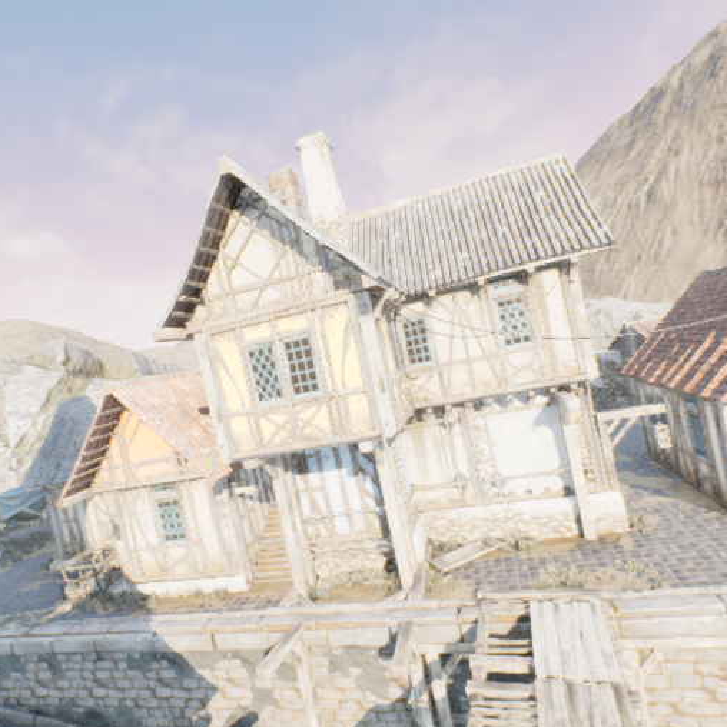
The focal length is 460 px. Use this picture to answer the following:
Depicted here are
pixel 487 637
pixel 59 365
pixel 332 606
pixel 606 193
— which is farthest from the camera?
pixel 606 193

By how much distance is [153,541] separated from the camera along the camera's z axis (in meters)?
13.2

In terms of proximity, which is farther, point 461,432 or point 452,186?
point 452,186

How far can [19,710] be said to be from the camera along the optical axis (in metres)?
12.2

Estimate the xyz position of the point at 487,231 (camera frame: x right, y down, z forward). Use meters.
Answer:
(3.23, -3.50, 12.34)

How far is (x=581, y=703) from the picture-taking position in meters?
6.68

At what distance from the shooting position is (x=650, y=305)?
37.8m

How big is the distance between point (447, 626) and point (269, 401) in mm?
5883

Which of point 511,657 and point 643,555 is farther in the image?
point 643,555

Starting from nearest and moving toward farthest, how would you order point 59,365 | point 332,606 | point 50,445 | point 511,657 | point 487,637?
point 511,657 < point 487,637 < point 332,606 < point 50,445 < point 59,365

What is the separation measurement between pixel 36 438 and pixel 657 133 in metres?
91.9

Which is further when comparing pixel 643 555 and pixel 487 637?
pixel 643 555

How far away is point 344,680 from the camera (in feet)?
32.9

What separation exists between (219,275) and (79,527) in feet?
42.4

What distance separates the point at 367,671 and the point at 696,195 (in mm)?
67227

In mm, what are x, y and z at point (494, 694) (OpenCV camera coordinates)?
(2011, 5145, 7213)

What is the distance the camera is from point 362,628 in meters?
9.76

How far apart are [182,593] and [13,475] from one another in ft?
94.6

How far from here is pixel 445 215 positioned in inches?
519

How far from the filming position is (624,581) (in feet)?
32.2

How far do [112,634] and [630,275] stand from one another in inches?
2422

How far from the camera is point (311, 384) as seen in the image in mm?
9752

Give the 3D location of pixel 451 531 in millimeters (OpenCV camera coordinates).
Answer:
(2401, 4663, 12839)
